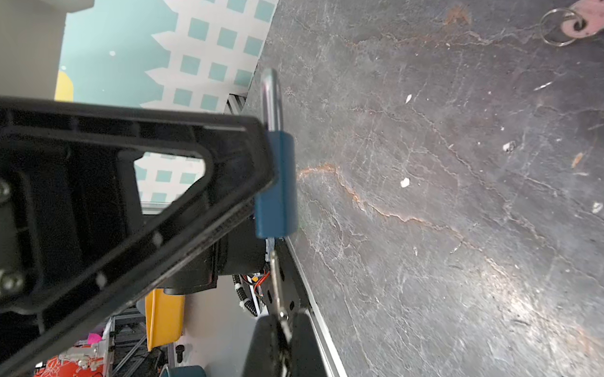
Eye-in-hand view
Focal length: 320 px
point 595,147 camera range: 155 mm
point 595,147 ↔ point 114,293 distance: 201 mm
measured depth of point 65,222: 90 mm
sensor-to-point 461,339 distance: 207 mm
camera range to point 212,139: 83 mm
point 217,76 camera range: 570 mm
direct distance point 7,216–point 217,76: 536 mm
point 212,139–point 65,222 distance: 49 mm
